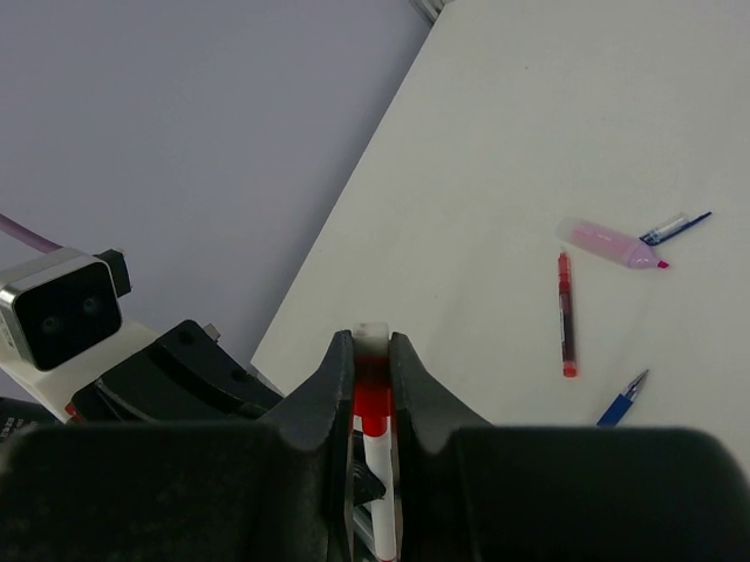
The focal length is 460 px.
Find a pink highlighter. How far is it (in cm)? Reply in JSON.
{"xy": [611, 245], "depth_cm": 38.2}
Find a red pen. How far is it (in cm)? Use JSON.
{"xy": [564, 262], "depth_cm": 41.3}
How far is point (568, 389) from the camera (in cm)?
36.6
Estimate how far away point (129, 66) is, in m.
0.580
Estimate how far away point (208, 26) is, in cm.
62.2
